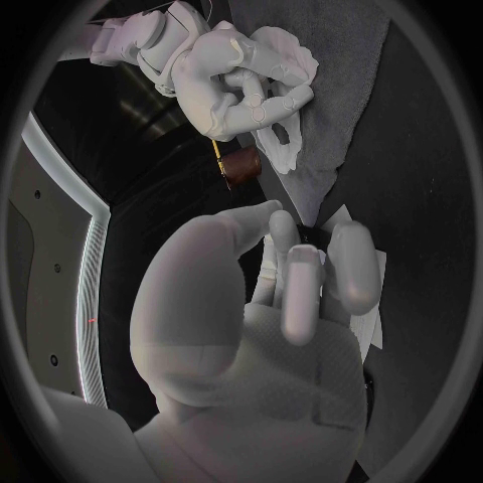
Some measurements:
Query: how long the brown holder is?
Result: 10.4 centimetres
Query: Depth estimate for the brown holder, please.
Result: 36.7 centimetres
